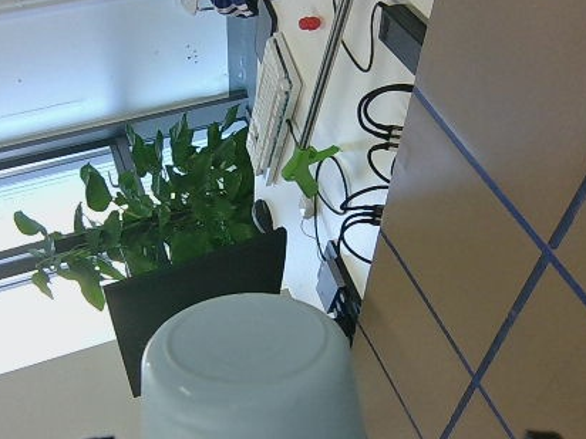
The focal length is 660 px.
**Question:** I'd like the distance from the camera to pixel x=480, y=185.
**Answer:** About 65.1 cm.

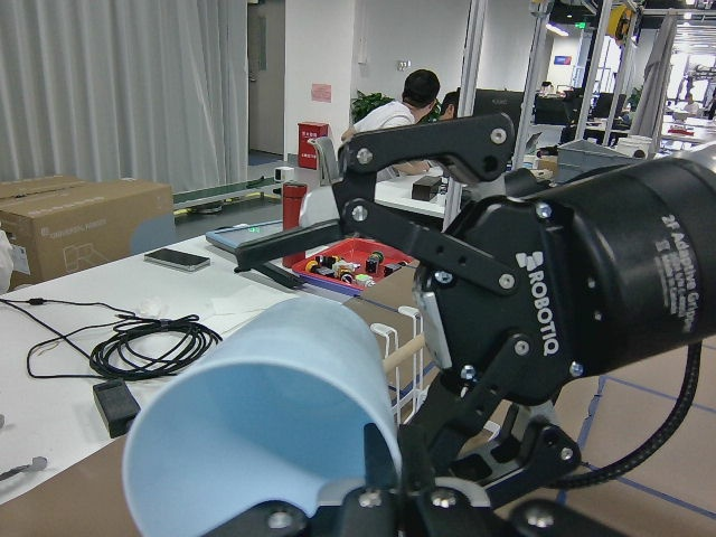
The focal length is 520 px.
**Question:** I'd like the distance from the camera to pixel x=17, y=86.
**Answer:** About 307.5 cm.

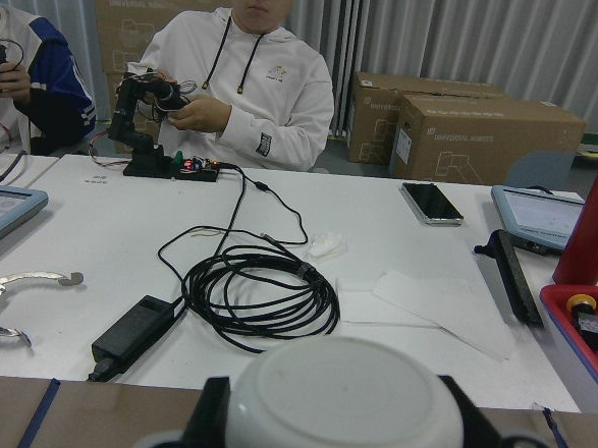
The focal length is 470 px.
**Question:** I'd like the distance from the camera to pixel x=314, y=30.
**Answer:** About 304.2 cm.

